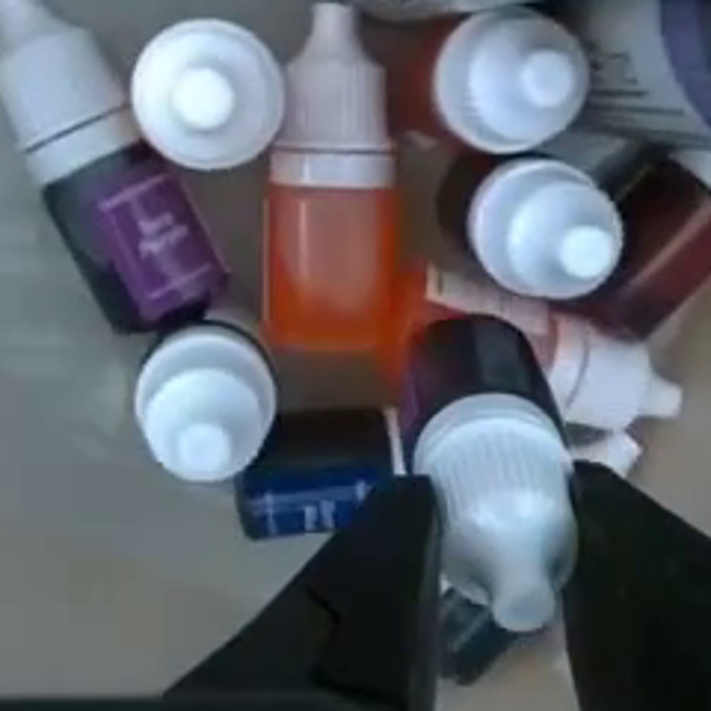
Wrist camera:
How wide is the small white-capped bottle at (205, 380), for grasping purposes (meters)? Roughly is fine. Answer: Approximately 0.02 meters.
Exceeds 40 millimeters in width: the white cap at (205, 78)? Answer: No.
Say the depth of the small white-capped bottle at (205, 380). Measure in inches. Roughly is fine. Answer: Approximately 5 inches.
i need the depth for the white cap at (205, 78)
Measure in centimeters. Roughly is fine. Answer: Approximately 11 centimeters.
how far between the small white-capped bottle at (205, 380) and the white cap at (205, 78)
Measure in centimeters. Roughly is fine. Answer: Approximately 4 centimeters.
